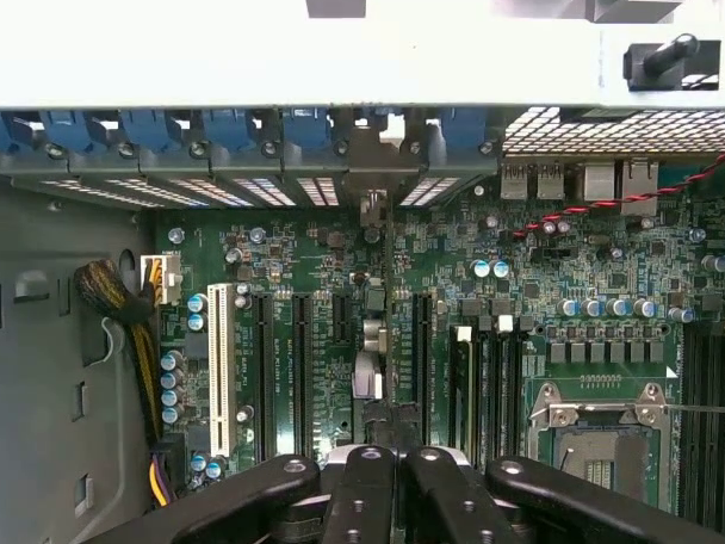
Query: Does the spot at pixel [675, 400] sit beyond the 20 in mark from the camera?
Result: no
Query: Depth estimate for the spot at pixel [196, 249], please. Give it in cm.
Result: Around 24.0 cm.
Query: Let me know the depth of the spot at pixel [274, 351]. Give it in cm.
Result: 24.1 cm or so.
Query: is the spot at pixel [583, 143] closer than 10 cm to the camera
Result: no
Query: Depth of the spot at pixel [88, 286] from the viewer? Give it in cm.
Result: 17.2 cm.
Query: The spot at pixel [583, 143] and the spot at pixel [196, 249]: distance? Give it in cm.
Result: Straight line: 18.6 cm.
